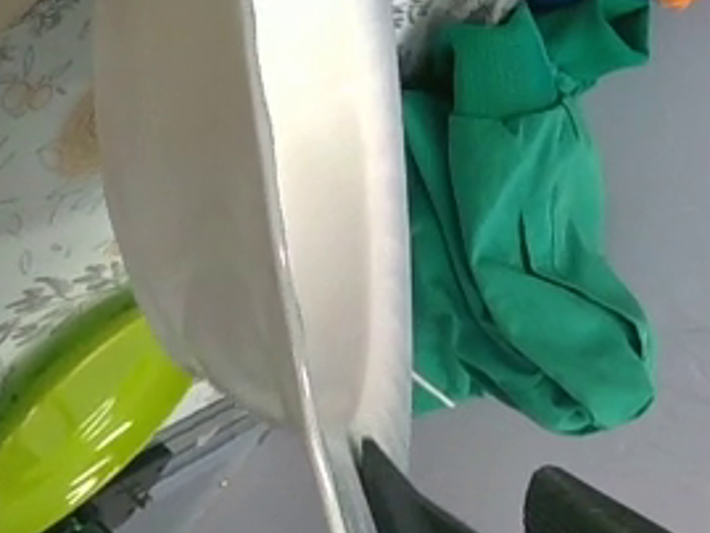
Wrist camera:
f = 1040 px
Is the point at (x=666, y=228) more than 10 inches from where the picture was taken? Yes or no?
Yes.
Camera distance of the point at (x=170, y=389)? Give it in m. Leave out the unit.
0.495
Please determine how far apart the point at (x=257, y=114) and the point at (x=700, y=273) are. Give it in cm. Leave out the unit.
56.1
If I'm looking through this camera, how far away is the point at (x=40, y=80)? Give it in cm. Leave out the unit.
27.5
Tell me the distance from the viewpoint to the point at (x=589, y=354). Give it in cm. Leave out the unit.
50.6
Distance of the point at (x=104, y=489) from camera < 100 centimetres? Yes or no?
Yes.
